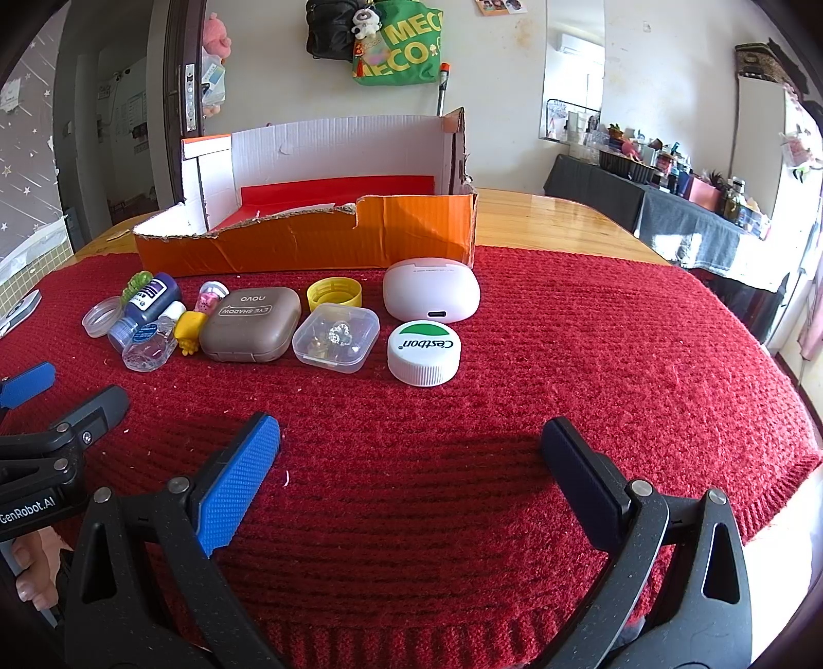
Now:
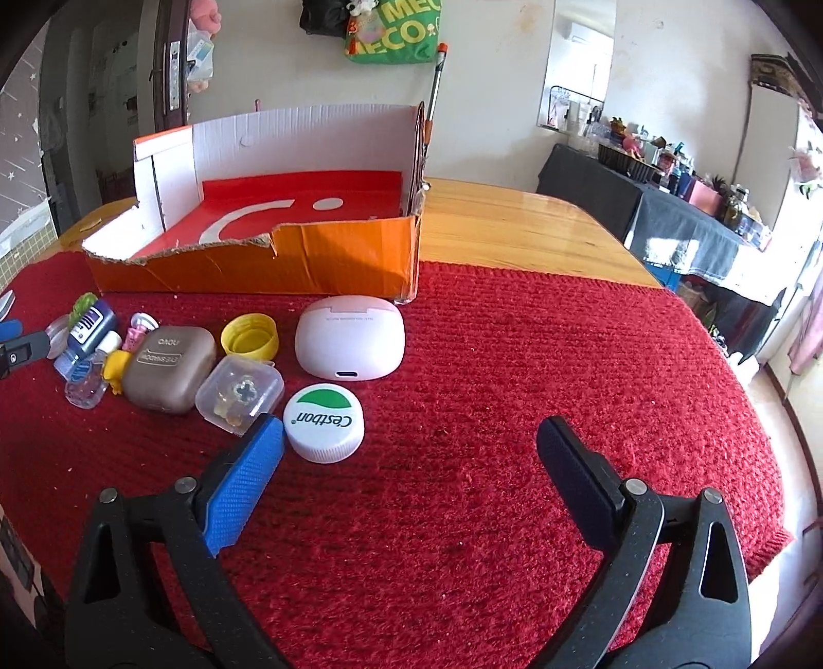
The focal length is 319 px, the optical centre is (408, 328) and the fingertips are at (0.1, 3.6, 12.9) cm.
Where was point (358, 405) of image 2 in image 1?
[455, 333]
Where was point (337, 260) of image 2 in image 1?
[410, 231]
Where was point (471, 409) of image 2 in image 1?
[541, 342]
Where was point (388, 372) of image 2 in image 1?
[468, 316]
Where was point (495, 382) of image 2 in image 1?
[554, 325]
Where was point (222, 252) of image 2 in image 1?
[305, 221]
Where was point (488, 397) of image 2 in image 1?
[552, 334]
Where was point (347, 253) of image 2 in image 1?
[420, 224]
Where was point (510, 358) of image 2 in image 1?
[561, 309]
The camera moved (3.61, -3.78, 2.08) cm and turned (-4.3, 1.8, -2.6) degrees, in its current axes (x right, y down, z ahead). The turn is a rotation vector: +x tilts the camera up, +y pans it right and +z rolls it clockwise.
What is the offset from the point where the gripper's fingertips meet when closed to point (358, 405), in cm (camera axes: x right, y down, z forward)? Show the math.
Match in image 1: (455, 333)
Lens distortion: small
With the camera's turn undone = (455, 333) rotated by (4.3, -1.8, 2.6) degrees = (445, 311)
Parallax in y = 311 - 405 = -94 px
Pixels from centre = 311 - 328 = -17 px
Depth = (focal length * move down - pixels from centre * move ahead) / parallax = (319 * (-3.78) - (-17) * 2.08) / (-94) = (-1205.82 - (-35.36)) / (-94) = -1170.46 / (-94) = 12.5 cm
Right of the camera = (x - centre x) * depth / focal length = (358 - 408) * 12.5 / 319 = -2.0 cm
Down from the camera = (y - centre y) * depth / focal length = (405 - 328) * 12.5 / 319 = 3.0 cm
Offset = (right, down, depth) - fingertips = (-2.0, 3.0, 12.5) - (0.1, 3.6, 12.9) = (-2.1, -0.6, -0.4) cm
Between the fingers? maybe
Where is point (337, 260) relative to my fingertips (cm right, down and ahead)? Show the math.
Match in image 1: (410, 231)
Lens distortion: small
With the camera's turn undone = (410, 231) rotated by (4.3, -1.8, 2.6) degrees = (405, 204)
Parallax in x = 405 - 337 = 68 px
Pixels from centre = 405 - 408 = -3 px
Depth = (focal length * move right - pixels from centre * move ahead) / parallax = (319 * 3.61 - (-3) * 2.08) / 68 = (1151.59 - (-6.24)) / 68 = 1157.83 / 68 = 17.0 cm
Right of the camera ≈ -3.9 cm
Down from the camera ≈ -3.8 cm
Offset = (right, down, depth) - fingertips = (-3.9, -3.8, 17.0) - (0.1, 3.6, 12.9) = (-4.0, -7.4, 4.1) cm
Between the fingers? no
